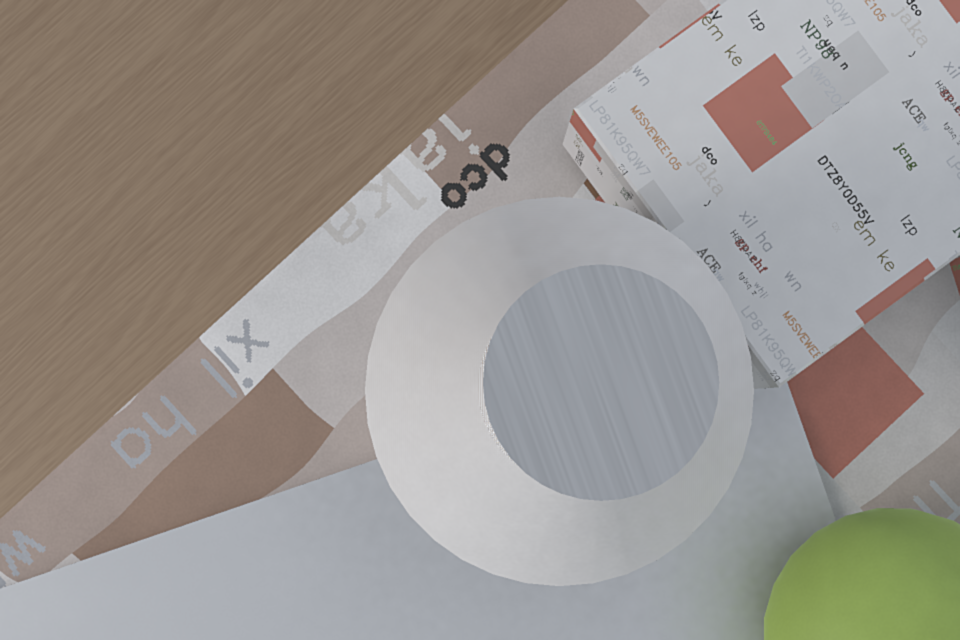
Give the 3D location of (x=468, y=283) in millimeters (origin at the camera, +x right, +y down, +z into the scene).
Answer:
(-2, -7, 301)

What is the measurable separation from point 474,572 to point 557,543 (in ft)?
0.694

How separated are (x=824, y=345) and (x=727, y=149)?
5.9 centimetres

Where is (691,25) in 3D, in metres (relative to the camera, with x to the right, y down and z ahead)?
(0.057, -0.080, 0.455)

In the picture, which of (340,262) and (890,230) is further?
(340,262)

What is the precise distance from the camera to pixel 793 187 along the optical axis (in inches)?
17.80

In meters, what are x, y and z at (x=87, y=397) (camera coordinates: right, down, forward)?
(-0.326, 0.064, 1.393)

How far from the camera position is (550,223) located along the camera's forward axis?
0.314 meters

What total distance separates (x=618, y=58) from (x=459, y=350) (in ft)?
0.834

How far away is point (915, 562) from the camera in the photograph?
1.474 feet

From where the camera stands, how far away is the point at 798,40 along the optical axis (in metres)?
0.454

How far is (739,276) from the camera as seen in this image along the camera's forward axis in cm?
45.1

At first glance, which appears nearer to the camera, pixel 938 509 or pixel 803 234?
pixel 803 234

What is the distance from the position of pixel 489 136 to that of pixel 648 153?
8.0cm

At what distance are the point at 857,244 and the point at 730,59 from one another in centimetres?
6.1

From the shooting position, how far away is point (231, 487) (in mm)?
514

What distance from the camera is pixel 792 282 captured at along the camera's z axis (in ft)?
1.479

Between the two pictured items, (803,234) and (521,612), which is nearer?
(803,234)

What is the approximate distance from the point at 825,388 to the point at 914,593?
0.088 meters

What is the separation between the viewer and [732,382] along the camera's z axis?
0.313 m

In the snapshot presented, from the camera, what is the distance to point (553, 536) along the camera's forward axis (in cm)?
30.0
